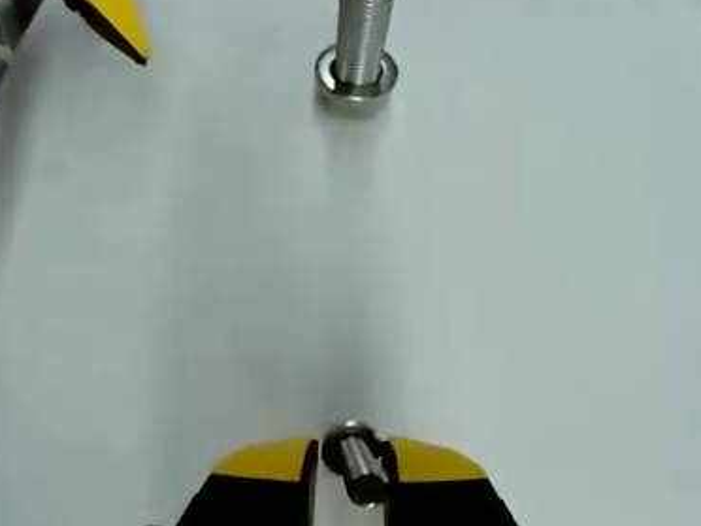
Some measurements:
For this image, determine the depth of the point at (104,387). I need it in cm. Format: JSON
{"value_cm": 12.9}
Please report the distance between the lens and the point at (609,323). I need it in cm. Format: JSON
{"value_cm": 15.3}
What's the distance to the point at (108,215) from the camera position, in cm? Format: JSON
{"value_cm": 14.8}
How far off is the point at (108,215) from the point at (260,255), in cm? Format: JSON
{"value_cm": 7.2}
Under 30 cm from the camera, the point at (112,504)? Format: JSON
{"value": true}
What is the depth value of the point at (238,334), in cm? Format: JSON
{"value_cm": 14.0}
